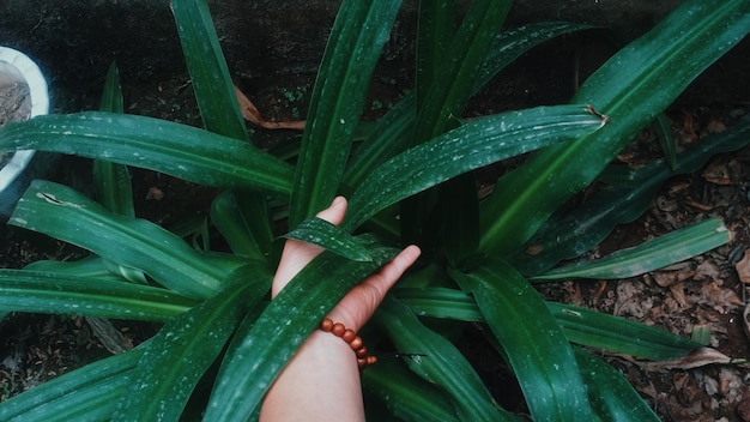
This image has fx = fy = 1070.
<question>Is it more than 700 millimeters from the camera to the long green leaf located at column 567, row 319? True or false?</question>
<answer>true</answer>
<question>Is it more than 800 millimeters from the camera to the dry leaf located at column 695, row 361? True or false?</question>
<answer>true</answer>
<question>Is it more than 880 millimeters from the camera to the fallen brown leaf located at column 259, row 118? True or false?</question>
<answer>true</answer>
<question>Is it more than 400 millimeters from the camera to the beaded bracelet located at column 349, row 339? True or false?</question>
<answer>true</answer>
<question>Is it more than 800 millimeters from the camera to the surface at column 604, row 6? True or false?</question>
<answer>true</answer>
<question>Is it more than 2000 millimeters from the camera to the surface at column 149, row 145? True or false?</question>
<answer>false</answer>
